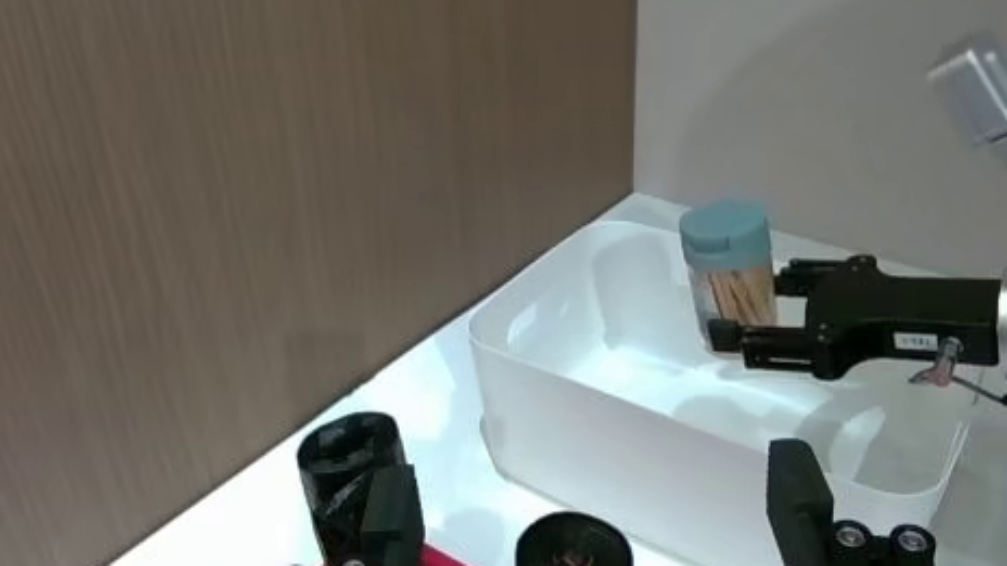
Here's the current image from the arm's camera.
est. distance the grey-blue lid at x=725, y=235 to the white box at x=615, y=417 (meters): 0.12
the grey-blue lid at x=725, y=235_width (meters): 0.05
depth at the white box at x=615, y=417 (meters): 0.49
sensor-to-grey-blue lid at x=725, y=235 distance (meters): 0.47
